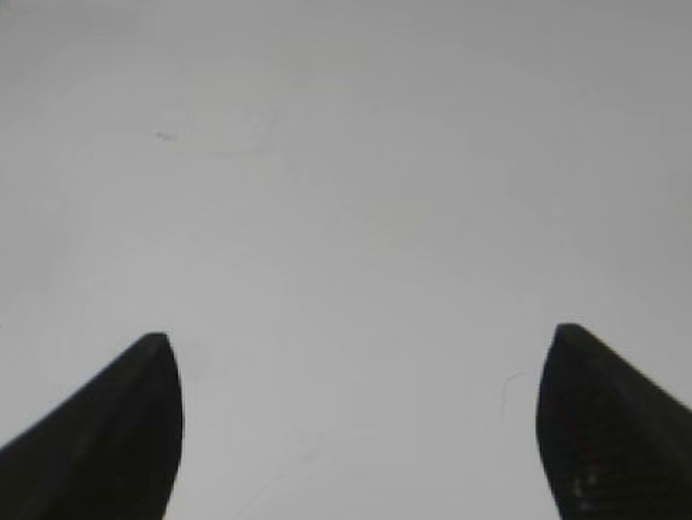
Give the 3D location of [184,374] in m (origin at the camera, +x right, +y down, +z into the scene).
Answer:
(-0.079, 0.056, 0.352)

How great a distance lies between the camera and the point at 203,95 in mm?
465

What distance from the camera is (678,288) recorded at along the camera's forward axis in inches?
15.18

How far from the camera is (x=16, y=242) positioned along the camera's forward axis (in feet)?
1.298

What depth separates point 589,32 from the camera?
1.680ft

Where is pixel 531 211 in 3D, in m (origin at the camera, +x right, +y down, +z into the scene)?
(0.110, -0.029, 0.414)

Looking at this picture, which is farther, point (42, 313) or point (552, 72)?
point (552, 72)

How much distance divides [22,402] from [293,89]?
25.1 cm

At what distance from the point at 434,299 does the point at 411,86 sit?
0.169m

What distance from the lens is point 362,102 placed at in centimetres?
46.5

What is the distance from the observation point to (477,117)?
45.9 cm

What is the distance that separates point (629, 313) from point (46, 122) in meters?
0.365

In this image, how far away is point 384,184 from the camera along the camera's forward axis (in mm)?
424

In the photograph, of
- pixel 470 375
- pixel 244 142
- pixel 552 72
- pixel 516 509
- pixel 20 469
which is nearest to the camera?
pixel 20 469

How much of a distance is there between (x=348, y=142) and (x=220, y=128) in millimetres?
82

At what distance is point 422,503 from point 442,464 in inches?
0.80

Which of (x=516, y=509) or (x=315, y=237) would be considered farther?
(x=315, y=237)

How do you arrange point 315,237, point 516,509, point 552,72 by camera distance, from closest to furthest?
1. point 516,509
2. point 315,237
3. point 552,72

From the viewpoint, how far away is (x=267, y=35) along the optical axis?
502mm

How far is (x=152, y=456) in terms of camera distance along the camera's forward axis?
0.105 meters

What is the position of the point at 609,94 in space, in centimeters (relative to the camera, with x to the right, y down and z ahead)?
(18.0, -11.3, 47.5)

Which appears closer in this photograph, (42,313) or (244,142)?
(42,313)

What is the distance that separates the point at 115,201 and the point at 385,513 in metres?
0.231
